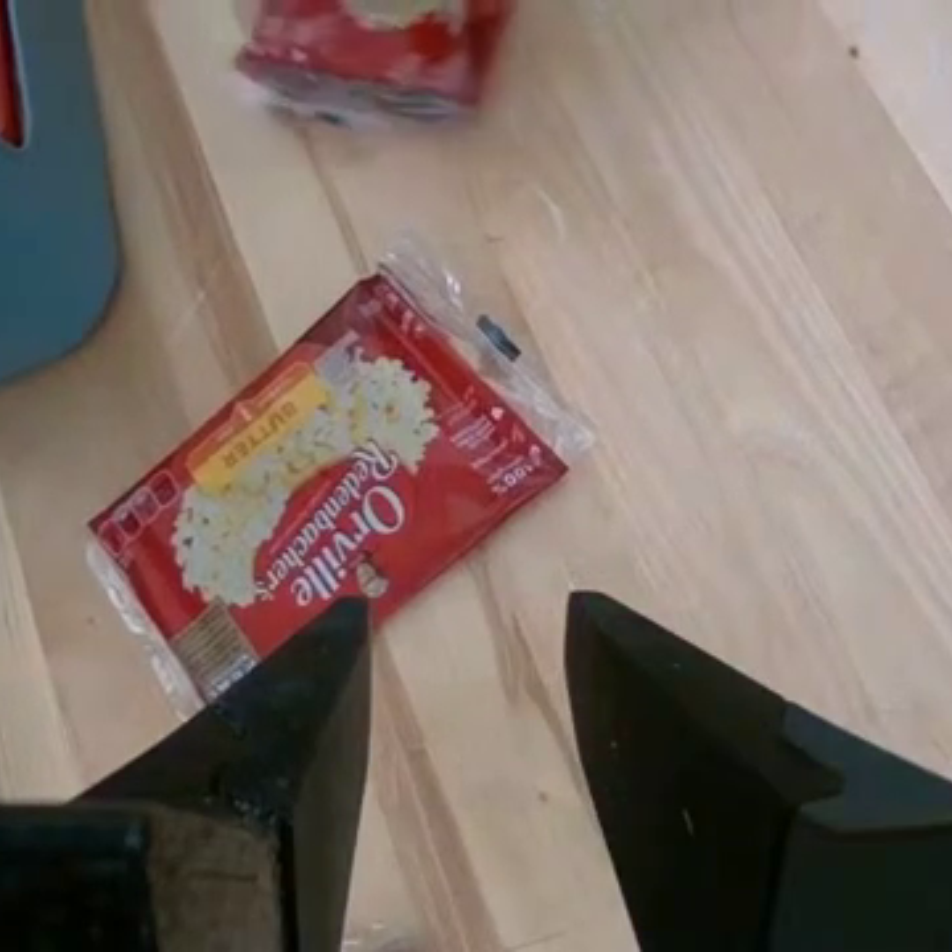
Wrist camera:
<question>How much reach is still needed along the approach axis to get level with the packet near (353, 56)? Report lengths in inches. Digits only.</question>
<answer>11.0</answer>
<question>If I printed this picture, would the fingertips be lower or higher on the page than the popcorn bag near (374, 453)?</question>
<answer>lower</answer>
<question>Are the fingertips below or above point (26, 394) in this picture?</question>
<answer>below</answer>
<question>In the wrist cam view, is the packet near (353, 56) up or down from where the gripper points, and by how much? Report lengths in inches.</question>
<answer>up 3.7</answer>
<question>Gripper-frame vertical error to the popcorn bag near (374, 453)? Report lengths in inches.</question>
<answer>down 1.7</answer>
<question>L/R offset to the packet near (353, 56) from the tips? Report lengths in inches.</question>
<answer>left 0.9</answer>
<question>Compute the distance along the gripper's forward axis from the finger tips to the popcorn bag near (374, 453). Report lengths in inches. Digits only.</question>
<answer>7.8</answer>
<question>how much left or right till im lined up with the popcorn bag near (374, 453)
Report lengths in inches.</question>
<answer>left 0.6</answer>
